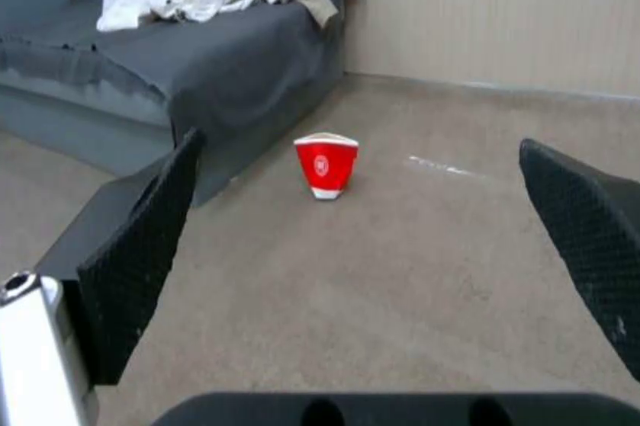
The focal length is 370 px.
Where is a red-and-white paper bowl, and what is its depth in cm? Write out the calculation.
Pixel: (327, 155)
Edges: (304, 172), (356, 156)
Size in pixels = √((356 − 304)² + (172 − 156)²) = 54 px
True size ≈ 12.6 cm
Depth = focal length × true size / size in pixels = 370 × 12.6 / 54 = 86.3 cm
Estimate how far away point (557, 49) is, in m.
1.060
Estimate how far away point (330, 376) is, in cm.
54.0
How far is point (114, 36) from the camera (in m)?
0.955
